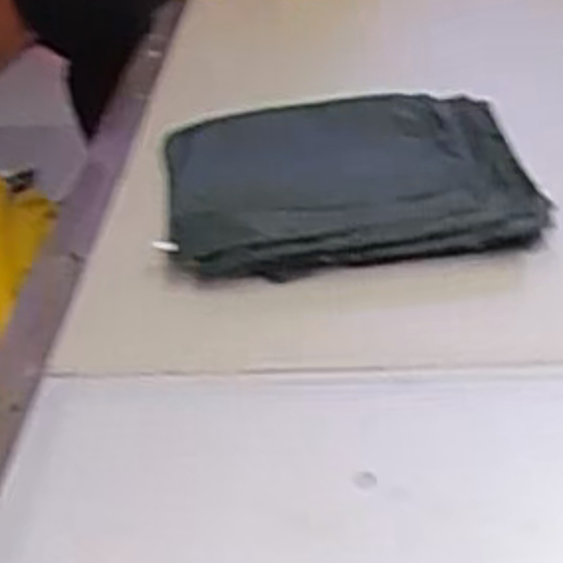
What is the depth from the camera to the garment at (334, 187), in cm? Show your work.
Edges: (167, 252), (550, 199)
Physical span across the line of sight ≈ 37.0 cm
Span in the image = √((550 - 167)² + (252 - 199)²) = 387 px
Focal length ≈ 1140 px
Depth = focal length × physical span / span in the image = 1140 × 37.0 / 387 = 109.0 cm
